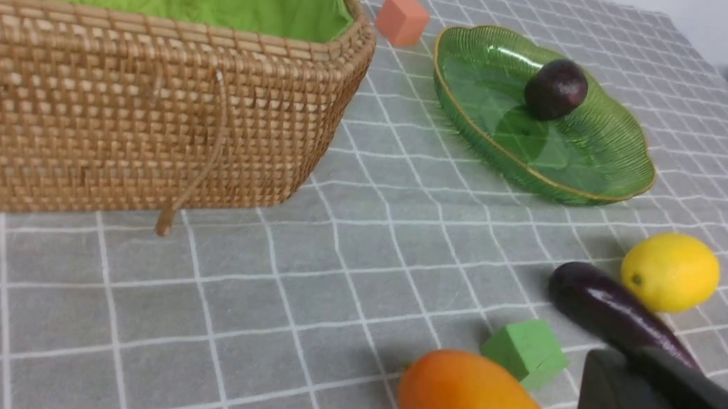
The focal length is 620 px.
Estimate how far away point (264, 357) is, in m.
0.35
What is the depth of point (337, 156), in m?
0.49
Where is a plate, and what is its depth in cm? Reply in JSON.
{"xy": [573, 158], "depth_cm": 64.9}
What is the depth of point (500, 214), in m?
0.53
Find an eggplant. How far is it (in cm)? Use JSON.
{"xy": [588, 296], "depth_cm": 45.9}
